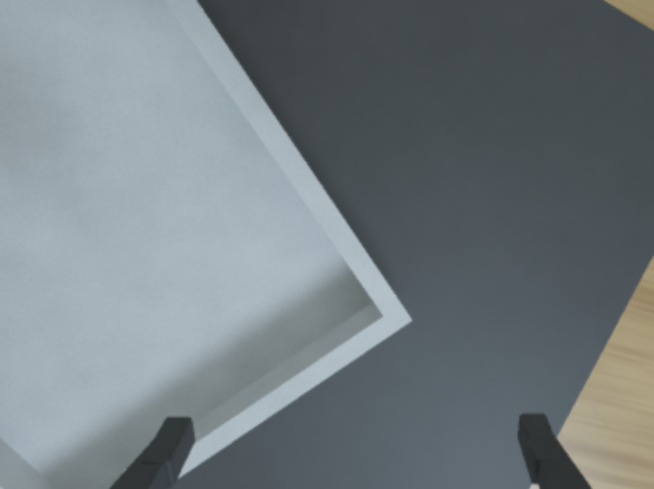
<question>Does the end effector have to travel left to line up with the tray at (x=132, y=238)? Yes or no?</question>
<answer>yes</answer>
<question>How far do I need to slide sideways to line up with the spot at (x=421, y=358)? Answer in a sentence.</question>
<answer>For the fingers to line up with the spot at (x=421, y=358), the hand should shift 0.8 in to the right.</answer>
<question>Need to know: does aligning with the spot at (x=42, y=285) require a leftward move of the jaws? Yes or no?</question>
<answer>yes</answer>
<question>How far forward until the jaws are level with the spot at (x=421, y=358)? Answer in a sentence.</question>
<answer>Counting only the direction the gripper points, the spot at (x=421, y=358) is ahead of the jaw tips by 3.1 in.</answer>
